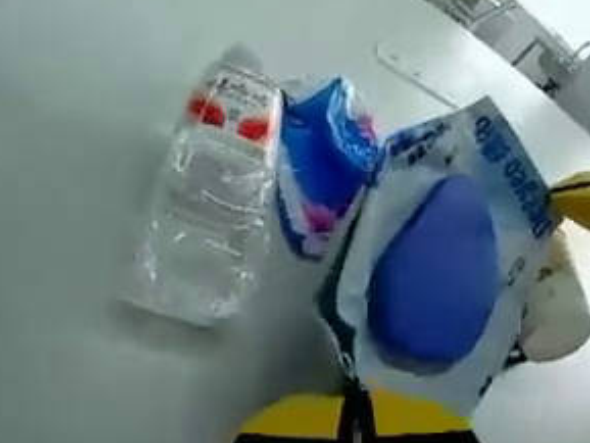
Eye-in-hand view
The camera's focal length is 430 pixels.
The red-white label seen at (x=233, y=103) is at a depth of 199 millimetres.
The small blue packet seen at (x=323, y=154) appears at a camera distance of 287 millimetres.
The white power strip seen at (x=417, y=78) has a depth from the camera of 523 millimetres.
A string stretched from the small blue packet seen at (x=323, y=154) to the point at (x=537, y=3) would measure 4316 millimetres.
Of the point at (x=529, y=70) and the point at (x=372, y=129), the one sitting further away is the point at (x=529, y=70).
